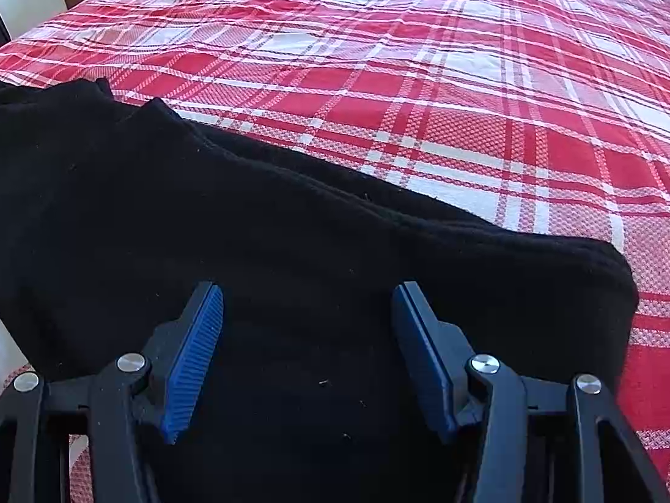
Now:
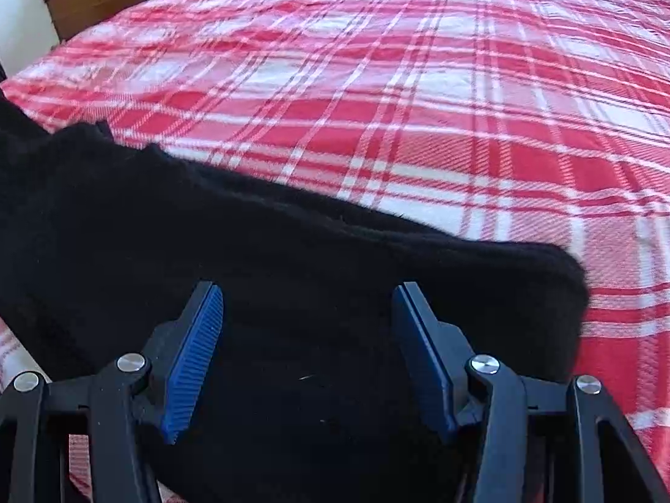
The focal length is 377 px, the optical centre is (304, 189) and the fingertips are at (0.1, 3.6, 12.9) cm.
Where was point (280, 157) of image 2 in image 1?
[297, 126]
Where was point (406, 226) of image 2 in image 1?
[435, 210]
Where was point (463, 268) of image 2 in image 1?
[486, 261]
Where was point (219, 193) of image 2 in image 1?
[228, 158]
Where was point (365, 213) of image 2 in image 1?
[393, 190]
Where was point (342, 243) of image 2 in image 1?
[356, 232]
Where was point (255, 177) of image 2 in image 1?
[269, 144]
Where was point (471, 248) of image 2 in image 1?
[505, 239]
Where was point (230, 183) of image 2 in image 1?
[241, 149]
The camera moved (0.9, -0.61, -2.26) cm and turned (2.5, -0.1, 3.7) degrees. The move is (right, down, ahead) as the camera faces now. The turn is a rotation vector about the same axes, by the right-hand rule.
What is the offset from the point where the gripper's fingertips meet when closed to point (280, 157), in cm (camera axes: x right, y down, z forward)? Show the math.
In image 1: (297, 126)
Lens distortion: small
With the camera's turn undone = (297, 126) rotated by (-2.5, 0.1, -3.7) degrees = (294, 143)
Shift in x = 294 - 280 = 14 px
Pixels from centre = 294 - 304 = -10 px
Depth = (focal length * move right - pixels from centre * move ahead) / shift = (377 * 0.9 - (-10) * (-2.26)) / 14 = (339.3 - 22.6) / 14 = 316.7 / 14 = 22.6 cm
Right of the camera = (x - centre x) * depth / focal length = (280 - 304) * 22.6 / 377 = -1.4 cm
Down from the camera = (y - centre y) * depth / focal length = (157 - 189) * 22.6 / 377 = -1.9 cm
Offset = (right, down, depth) - fingertips = (-1.4, -1.9, 22.6) - (0.1, 3.6, 12.9) = (-1.5, -5.5, 9.7) cm
Between the fingers? no
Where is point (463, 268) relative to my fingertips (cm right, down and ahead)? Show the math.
In image 1: (486, 261)
Lens distortion: too large to triangulate
Depth: about 13.5 cm
Right of the camera: about 6.2 cm
Down from the camera: about 3.0 cm
Offset = (right, down, depth) - fingertips = (6.2, 3.0, 13.5) - (0.1, 3.6, 12.9) = (6.1, -0.6, 0.6) cm
Between the fingers? no
